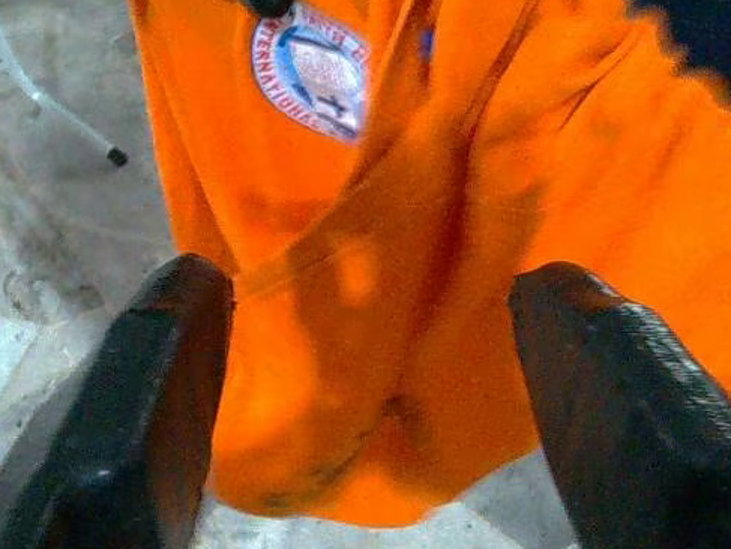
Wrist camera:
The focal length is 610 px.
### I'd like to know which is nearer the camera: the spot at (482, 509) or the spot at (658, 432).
The spot at (658, 432).

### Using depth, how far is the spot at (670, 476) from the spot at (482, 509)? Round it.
Roughly 34 inches.

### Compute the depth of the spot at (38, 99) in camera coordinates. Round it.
Roughly 43 inches.

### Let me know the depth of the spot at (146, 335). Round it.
Roughly 3 inches.

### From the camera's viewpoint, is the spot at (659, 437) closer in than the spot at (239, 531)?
Yes.

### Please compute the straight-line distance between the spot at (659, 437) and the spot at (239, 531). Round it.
Roughly 31 inches.

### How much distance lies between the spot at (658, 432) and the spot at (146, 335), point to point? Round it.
Roughly 2 inches.

